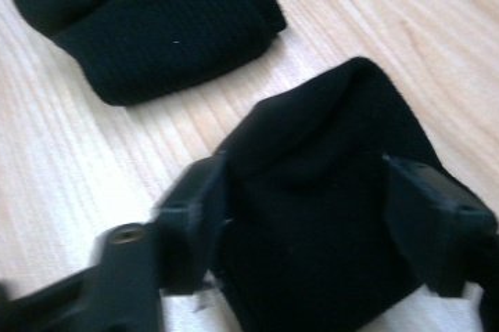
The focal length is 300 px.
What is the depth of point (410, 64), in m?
0.143
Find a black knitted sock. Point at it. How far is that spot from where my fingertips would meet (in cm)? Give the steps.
Where the fingertips would meet: at (299, 183), depth ≈ 11.2 cm
Black knitted sock: at (313, 270), depth ≈ 9.1 cm
Forward = object depth - fingertip depth = 9.1 - 11.2 = -2.1 cm
Right of the fingertips ≈ 0.3 cm
Down from the fingertips ≈ 2.5 cm
Total distance = √(forward² + right² + down²) = √((-2.1)² + 0.3² + 2.5²) = 3.3 cm
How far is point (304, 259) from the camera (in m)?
0.092
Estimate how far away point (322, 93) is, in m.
0.111
